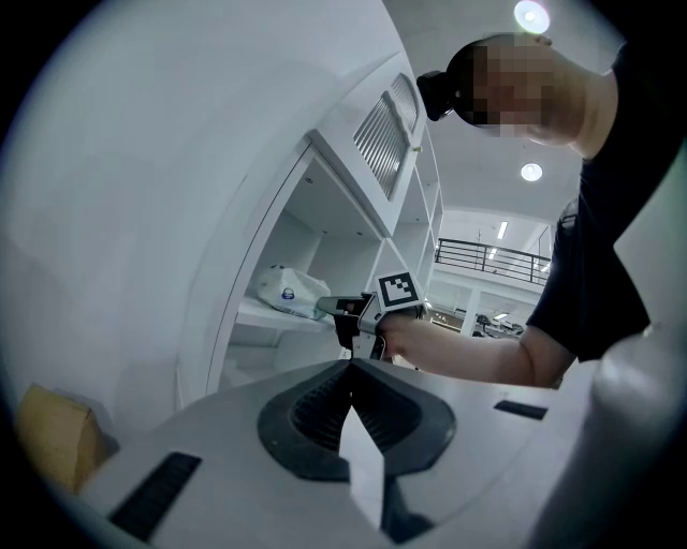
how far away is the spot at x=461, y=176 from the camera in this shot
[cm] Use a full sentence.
The z-distance from the camera to the spot at x=461, y=176 is 366.9 cm.

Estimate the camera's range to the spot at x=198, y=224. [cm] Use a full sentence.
The z-distance from the camera to the spot at x=198, y=224 is 12.4 cm.

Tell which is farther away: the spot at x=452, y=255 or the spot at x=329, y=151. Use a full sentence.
Comparing the spot at x=452, y=255 with the spot at x=329, y=151, the object at greater depth is the spot at x=452, y=255.

